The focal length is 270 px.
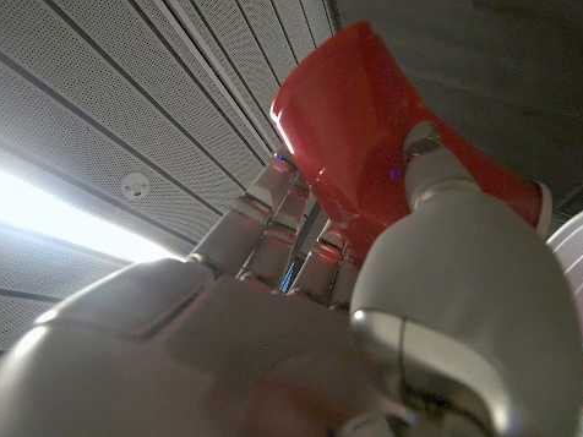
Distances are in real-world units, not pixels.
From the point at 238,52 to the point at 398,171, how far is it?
77.1 centimetres

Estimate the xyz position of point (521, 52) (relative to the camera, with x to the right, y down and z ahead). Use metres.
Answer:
(0.495, -0.333, 0.530)

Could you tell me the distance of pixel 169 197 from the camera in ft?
2.763

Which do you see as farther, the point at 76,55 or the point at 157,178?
the point at 157,178

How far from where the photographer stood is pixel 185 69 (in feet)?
2.315

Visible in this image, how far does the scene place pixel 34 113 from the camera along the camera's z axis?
606 millimetres

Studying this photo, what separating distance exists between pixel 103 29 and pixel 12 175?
0.322 meters

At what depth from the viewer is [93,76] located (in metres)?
0.624

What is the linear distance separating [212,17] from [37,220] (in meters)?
0.572

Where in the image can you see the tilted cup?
(371, 115)

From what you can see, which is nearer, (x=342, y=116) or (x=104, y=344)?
(x=104, y=344)

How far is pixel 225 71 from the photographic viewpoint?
2.487ft

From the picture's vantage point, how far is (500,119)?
0.684 metres

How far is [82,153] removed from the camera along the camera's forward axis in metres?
0.677

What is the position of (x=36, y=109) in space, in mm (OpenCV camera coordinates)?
(-475, -189, 604)

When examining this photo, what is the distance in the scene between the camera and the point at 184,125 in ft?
2.523

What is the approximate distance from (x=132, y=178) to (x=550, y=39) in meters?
0.981
